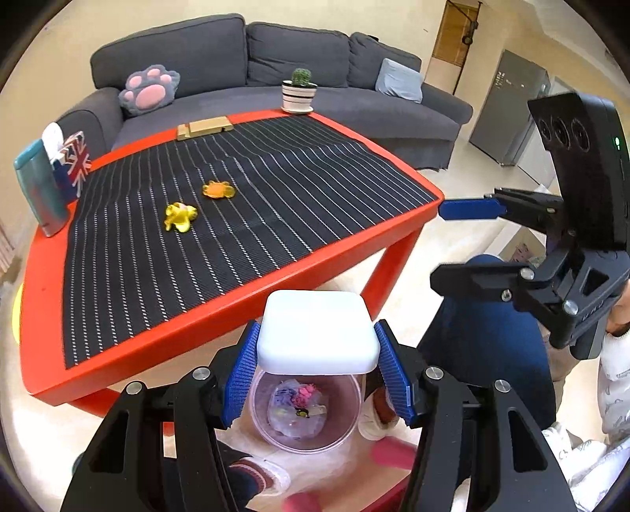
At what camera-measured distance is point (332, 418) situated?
0.49 m

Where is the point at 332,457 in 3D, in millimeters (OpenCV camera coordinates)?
(38, 485, 478)

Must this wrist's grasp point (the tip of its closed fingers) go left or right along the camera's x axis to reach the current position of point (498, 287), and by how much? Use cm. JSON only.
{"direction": "right", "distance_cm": 7.9}

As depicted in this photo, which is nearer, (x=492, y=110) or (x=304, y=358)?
(x=304, y=358)

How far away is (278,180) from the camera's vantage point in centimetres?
33.8

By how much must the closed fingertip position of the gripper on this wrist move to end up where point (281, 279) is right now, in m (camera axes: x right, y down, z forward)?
(-0.034, -0.023, 0.100)

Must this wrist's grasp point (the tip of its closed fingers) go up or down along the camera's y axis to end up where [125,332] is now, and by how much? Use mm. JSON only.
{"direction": "down", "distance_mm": 26}

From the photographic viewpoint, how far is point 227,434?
1.555 ft

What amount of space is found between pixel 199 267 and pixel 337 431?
41.2 centimetres

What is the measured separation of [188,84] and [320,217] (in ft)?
3.62

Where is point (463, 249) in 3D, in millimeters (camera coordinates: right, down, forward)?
(725, -84, 1047)

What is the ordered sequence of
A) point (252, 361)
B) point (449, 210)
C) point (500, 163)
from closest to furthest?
point (252, 361) < point (449, 210) < point (500, 163)

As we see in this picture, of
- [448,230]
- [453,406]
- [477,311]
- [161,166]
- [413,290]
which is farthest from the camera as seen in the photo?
[448,230]

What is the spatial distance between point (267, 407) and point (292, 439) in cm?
10.1

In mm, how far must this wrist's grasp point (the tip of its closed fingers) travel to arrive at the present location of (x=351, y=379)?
357

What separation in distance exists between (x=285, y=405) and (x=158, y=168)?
58.2 cm

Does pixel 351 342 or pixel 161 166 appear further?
pixel 161 166

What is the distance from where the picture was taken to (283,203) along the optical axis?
0.30m

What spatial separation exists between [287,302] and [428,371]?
7.9 centimetres

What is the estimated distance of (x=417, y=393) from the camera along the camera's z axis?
0.07 metres

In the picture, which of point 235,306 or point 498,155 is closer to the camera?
point 235,306

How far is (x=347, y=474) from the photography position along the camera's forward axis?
448mm

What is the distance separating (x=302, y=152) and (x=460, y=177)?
178.3 centimetres

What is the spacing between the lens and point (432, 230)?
1.09 metres

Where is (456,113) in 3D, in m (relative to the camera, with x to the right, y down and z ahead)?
(1.003, -1.113, 1.280)

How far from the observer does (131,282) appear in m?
0.20

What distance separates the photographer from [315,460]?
46.8cm
